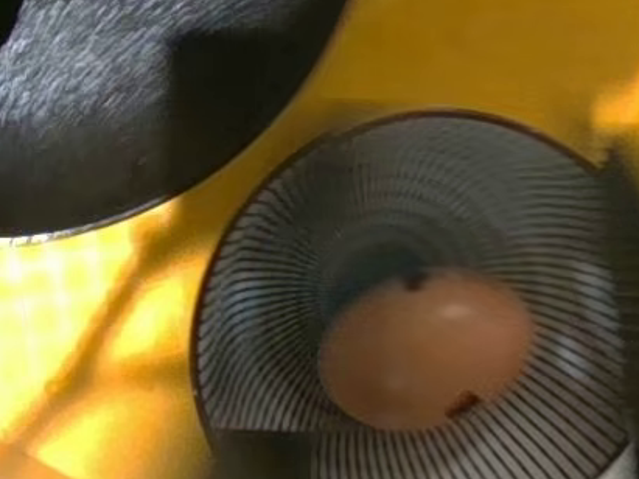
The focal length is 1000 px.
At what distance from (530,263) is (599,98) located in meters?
0.07

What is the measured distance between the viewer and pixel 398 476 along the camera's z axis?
0.759ft

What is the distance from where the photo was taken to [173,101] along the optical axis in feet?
0.85

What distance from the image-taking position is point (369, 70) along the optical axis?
27.5 centimetres

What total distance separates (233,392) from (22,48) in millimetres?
105

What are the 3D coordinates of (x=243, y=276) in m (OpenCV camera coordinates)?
(-0.016, 0.008, 0.215)

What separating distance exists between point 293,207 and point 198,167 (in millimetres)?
53

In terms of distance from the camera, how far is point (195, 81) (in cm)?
25.8

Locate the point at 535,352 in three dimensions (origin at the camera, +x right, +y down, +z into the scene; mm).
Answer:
(53, 27, 244)

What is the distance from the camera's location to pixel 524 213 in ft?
0.76

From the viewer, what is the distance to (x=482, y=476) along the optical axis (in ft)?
0.76

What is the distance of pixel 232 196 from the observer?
282mm

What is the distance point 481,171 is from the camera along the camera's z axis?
22.6cm

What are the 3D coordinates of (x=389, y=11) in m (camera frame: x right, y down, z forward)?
(0.019, -0.063, 0.272)

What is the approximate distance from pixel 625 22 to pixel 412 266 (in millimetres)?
105

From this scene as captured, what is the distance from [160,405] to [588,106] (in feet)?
0.50

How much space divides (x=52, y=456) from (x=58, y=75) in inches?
4.37

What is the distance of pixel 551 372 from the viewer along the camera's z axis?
0.797ft
